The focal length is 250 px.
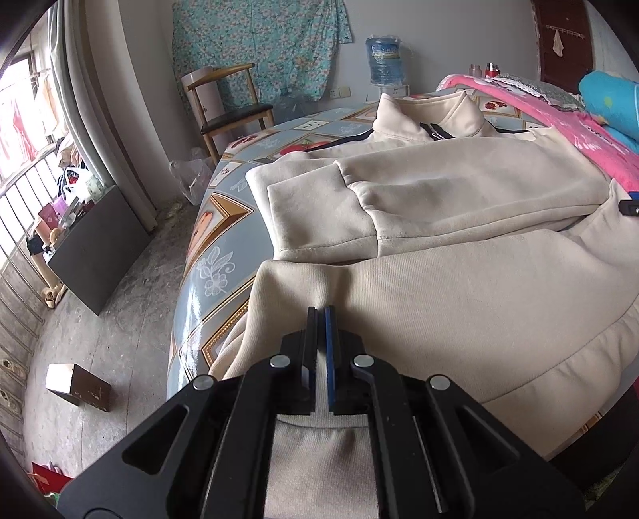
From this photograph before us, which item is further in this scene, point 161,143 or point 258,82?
point 258,82

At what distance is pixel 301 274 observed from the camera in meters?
0.131

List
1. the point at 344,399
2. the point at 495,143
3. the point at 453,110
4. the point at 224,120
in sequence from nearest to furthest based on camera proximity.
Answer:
the point at 344,399
the point at 495,143
the point at 453,110
the point at 224,120

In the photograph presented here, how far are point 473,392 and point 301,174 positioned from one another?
233mm

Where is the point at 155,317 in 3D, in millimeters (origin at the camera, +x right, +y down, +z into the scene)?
(-650, 251, 782)

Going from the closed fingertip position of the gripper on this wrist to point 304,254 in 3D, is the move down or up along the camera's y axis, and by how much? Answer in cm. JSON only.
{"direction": "up", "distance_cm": 3.5}

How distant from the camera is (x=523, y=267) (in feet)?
0.343

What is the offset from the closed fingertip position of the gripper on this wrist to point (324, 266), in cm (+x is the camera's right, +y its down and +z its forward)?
(0.2, -2.8, 0.4)

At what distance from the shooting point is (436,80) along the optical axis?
5.180 feet

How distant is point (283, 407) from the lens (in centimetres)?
6.3

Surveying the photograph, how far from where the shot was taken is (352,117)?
0.443 metres

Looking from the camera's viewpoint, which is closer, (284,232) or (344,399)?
(344,399)

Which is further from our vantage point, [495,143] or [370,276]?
[495,143]

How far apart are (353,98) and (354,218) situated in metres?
1.971

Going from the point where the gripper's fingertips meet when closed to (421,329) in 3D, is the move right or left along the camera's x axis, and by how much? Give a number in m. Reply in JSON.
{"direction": "right", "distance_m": 0.046}

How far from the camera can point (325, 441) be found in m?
0.087

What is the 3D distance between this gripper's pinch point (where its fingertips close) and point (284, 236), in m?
0.060

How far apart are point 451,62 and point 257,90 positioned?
1.703m

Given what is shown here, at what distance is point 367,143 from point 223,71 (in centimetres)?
144.2

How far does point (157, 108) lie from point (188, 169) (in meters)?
0.500

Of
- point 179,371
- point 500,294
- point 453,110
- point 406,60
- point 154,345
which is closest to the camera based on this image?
point 500,294

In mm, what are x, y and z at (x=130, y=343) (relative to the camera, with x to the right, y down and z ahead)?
(-757, 358, 704)

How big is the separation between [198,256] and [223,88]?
1.853 m

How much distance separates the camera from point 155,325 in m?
0.753

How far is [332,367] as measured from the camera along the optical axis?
0.074 metres

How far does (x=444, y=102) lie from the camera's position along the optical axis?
1.004 ft

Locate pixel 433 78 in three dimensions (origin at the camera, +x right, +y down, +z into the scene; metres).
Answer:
(0.975, -1.522, 1.566)
